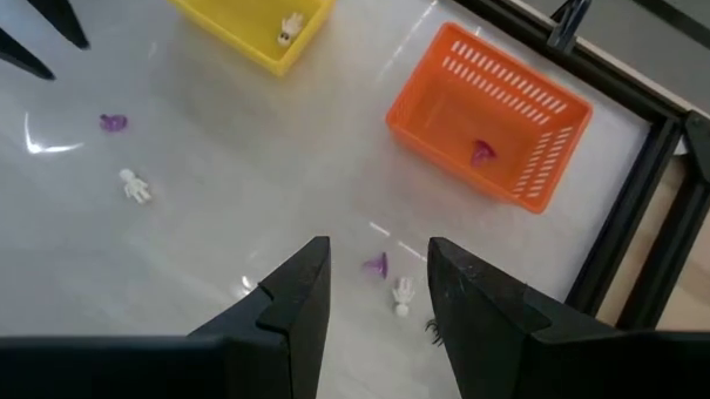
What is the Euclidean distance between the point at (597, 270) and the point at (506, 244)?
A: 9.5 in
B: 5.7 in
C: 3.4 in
C: 3.4 in
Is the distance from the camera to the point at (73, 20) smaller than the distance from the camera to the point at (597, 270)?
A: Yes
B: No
A: Yes
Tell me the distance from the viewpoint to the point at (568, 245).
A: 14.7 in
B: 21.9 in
A: 14.7 in
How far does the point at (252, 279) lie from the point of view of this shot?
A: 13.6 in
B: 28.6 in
A: 13.6 in
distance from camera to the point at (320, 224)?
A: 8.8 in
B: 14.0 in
B: 14.0 in
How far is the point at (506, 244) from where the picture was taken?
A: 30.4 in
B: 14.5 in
B: 14.5 in
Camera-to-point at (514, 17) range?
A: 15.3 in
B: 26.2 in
A: 15.3 in
